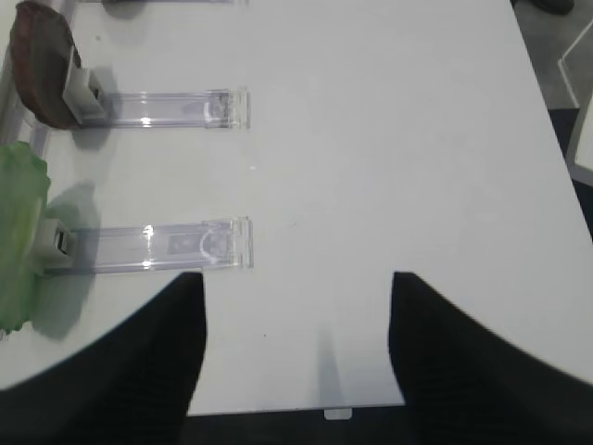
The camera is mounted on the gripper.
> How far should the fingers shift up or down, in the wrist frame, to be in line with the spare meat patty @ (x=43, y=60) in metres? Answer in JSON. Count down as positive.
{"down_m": -0.047}
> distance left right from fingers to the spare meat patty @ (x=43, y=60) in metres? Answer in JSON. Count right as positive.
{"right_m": -0.176}
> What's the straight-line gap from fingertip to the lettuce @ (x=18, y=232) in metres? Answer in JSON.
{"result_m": 0.234}
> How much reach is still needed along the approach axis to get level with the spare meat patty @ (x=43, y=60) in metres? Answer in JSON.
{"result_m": 0.228}
